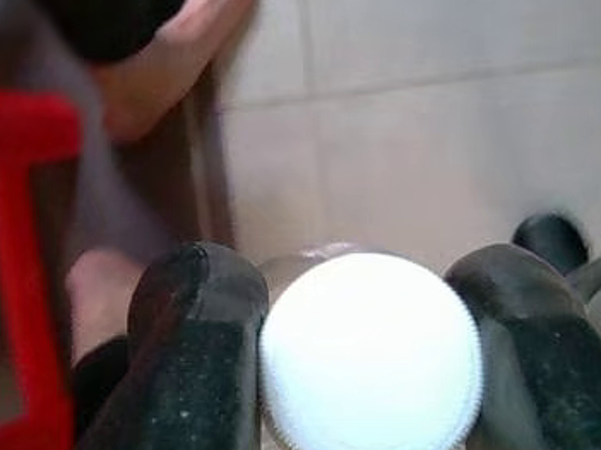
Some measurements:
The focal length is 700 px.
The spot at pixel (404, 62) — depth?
Estimated at 25.0 inches.
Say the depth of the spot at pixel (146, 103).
It's about 23.9 inches away.
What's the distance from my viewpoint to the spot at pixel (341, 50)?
I'd estimate 25.3 inches.
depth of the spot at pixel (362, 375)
Close to 3.1 inches.
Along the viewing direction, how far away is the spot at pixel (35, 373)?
Approximately 23.1 inches.
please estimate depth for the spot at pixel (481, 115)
Close to 24.7 inches.
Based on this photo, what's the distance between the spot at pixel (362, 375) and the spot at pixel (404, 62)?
Looks like 23.1 inches.
